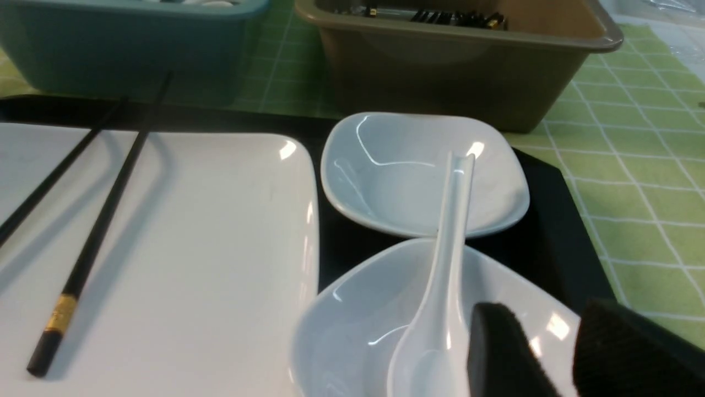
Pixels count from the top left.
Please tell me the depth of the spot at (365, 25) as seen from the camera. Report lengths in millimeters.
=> Roughly 302 mm.
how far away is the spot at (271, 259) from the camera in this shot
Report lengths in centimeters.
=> Depth: 27.0 cm.
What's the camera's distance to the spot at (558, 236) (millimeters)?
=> Around 279 mm.
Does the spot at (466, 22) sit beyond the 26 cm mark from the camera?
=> Yes.
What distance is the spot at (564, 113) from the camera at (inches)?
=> The depth is 16.5 in.
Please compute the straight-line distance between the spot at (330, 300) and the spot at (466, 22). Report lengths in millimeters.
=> Somewhere around 374 mm.
